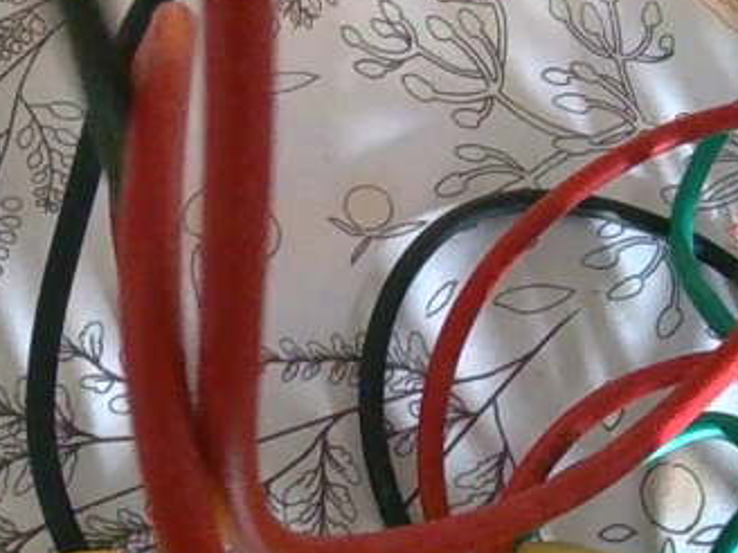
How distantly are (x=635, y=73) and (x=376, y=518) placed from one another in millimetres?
80

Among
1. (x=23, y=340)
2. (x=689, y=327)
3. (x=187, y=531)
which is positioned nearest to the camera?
(x=187, y=531)

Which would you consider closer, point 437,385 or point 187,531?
point 187,531

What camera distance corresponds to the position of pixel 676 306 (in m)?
0.126

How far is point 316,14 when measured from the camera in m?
0.130

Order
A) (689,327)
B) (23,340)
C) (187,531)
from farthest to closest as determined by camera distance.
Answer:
(689,327)
(23,340)
(187,531)

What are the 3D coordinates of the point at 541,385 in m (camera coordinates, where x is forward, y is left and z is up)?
(0.117, -0.022, -0.014)

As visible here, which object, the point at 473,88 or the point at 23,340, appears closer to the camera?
the point at 23,340

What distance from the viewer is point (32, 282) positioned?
10.7 centimetres

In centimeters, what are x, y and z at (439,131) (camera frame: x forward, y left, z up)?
(12.8, -1.0, 2.1)

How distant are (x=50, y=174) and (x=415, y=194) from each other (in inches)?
1.95

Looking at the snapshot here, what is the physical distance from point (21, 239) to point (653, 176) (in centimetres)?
9.0

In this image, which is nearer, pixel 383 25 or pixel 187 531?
pixel 187 531

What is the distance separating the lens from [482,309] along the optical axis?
0.117m

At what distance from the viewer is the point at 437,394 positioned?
10.9 cm

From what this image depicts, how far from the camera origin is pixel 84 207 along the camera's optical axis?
0.111 m

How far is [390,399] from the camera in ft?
0.369

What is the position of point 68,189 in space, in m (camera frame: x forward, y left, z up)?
(0.112, 0.039, 0.011)

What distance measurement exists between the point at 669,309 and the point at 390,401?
0.141ft

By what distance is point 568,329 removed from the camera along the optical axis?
4.77 inches

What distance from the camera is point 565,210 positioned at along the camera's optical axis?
0.388 ft
